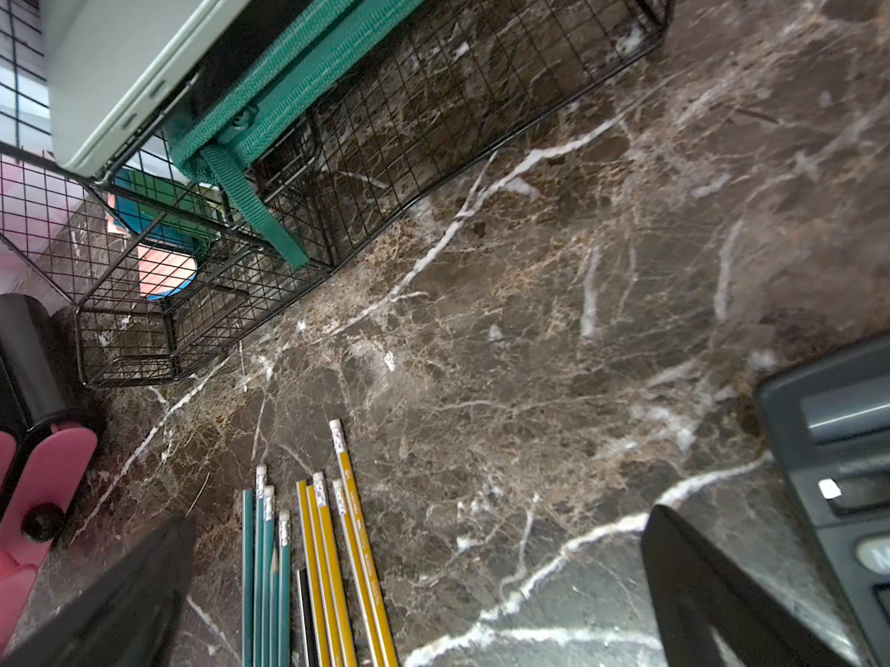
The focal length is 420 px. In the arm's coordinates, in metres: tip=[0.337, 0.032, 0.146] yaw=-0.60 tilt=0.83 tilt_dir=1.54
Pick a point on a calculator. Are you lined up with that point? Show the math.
Calculator: at (878, 417)
Spot straight below the gripper: (545, 463)
Offset right in the picture ≈ 0.110 m
Offset up in the picture ≈ 0.024 m
Picture right, in the arm's axes = (cos(yaw), sin(yaw)) = (cos(-0.60), sin(-0.60)) = (0.825, -0.565)
Picture up, in the arm's axes = (-sin(yaw), cos(yaw)) = (0.565, 0.825)
Move = offset right × picture right + offset up × picture up = 0.110 × (0.825, -0.565) + 0.024 × (0.565, 0.825) = (0.104, -0.042) m
New position = tip + move = (0.337, 0.032) + (0.104, -0.042) = (0.441, -0.010) m
Length of the move = √(0.104² + (-0.042)²) = 0.112 m
Lined up (within 0.02 m)? 0.112 ≥ 0.02, so no
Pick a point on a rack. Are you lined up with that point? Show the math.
Rack: at (555, 7)
Spot straight below the gripper: (545, 463)
Offset right in the picture ≈ 0.024 m
Offset up in the picture ≈ 0.229 m
Picture right, in the arm's axes = (cos(yaw), sin(yaw)) = (cos(-0.60), sin(-0.60)) = (0.825, -0.565)
Picture up, in the arm's axes = (-sin(yaw), cos(yaw)) = (0.565, 0.825)
Move = offset right × picture right + offset up × picture up = 0.024 × (0.825, -0.565) + 0.229 × (0.565, 0.825) = (0.149, 0.175) m
New position = tip + move = (0.337, 0.032) + (0.149, 0.175) = (0.486, 0.207) m
Length of the move = √(0.149² + 0.175²) = 0.230 m
Lined up (within 0.02 m)? 0.230 ≥ 0.02, so no
